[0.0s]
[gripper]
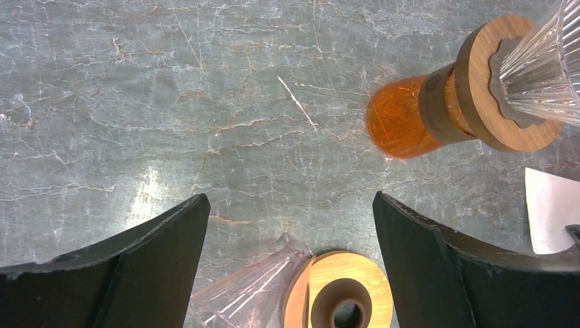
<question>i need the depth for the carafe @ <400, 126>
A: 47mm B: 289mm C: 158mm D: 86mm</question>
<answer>B</answer>
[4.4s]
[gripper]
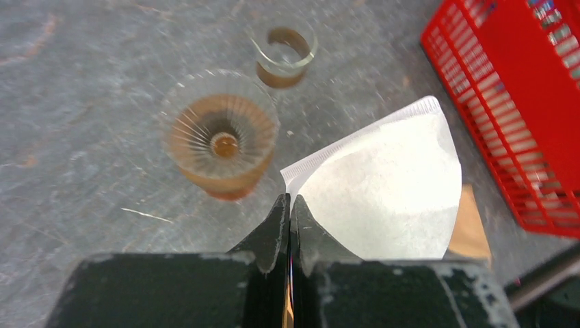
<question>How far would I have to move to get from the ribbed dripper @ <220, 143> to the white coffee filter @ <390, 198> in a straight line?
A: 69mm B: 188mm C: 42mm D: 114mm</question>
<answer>B</answer>
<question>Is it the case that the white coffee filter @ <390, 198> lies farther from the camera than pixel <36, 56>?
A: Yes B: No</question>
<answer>B</answer>
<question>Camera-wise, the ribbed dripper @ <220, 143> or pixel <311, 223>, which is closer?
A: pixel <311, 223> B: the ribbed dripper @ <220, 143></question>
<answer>A</answer>
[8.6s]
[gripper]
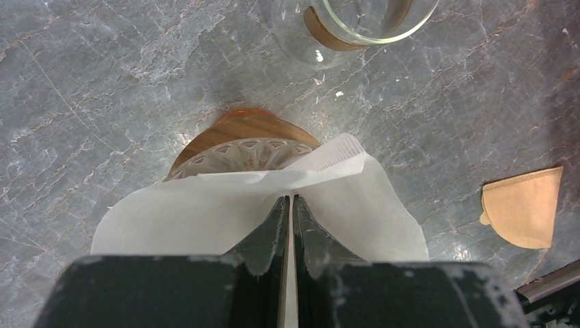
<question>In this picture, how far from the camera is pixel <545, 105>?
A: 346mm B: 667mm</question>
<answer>A</answer>
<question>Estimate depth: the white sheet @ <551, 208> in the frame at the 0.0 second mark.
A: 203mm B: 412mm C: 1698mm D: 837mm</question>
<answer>B</answer>
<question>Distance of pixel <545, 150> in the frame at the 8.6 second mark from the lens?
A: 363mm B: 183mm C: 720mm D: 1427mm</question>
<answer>A</answer>
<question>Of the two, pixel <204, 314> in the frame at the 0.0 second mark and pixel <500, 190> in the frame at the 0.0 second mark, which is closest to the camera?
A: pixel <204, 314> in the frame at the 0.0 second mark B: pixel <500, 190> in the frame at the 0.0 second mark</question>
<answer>A</answer>
